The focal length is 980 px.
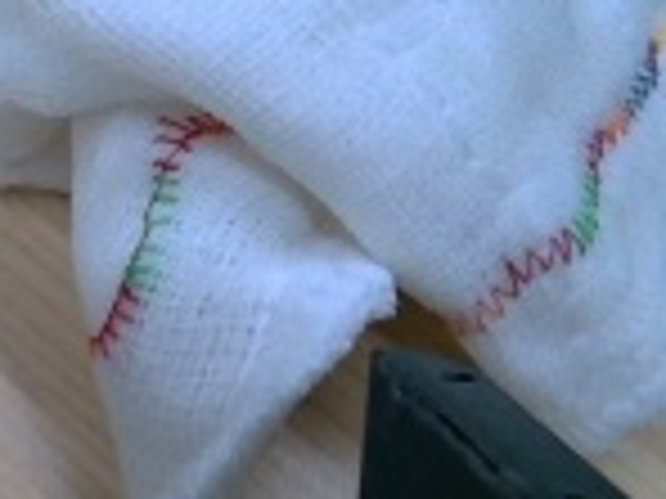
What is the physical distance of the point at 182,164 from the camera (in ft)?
0.328

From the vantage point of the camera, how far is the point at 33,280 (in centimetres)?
14.3

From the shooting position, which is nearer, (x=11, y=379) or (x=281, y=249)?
(x=281, y=249)

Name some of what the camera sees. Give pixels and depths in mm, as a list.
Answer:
- crumpled white cloth (393, 87): 100 mm

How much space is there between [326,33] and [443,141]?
16 mm

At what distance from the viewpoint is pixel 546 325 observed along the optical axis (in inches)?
4.57

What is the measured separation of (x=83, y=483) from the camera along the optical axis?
126mm

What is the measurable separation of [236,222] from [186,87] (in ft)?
0.046

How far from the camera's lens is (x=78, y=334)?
0.139 m

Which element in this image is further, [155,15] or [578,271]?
[578,271]

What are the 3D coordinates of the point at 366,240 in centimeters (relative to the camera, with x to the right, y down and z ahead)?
(0.3, -0.1, 10.3)

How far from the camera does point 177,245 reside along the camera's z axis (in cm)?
9.7

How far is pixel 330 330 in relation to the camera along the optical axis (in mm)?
99

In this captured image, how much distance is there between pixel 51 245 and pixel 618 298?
79mm

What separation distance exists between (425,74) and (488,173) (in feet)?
0.038

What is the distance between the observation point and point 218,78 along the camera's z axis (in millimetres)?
95

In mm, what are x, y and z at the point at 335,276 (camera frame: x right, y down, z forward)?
(0, 3, 100)

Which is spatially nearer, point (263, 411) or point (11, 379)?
point (263, 411)
